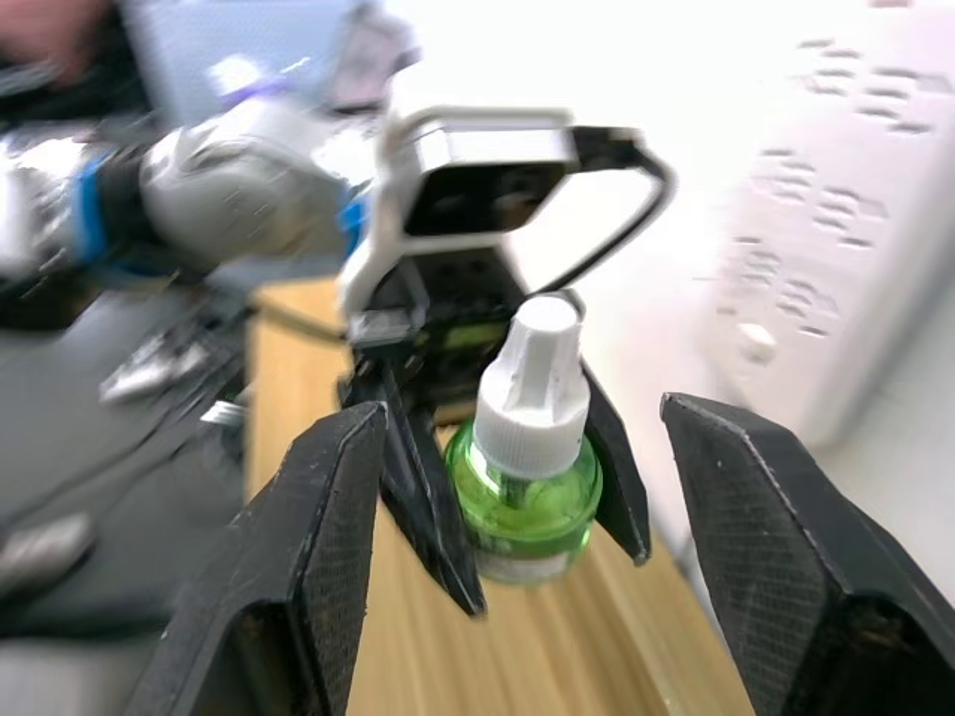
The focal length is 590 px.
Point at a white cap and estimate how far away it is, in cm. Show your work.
Position in the image: (534, 391)
Opposite edges: (518, 475), (554, 296)
Size in the image = √((554 − 518)² + (475 − 296)²) = 183 px
Real size ≈ 4.2 cm
Distance from the camera = focal length × real size / size in the image = 590 × 4.2 / 183 = 13.5 cm
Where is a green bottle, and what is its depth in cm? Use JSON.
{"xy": [523, 463], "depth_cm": 13.3}
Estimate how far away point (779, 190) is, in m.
0.242
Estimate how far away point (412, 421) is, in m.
0.168
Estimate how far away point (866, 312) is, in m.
0.233
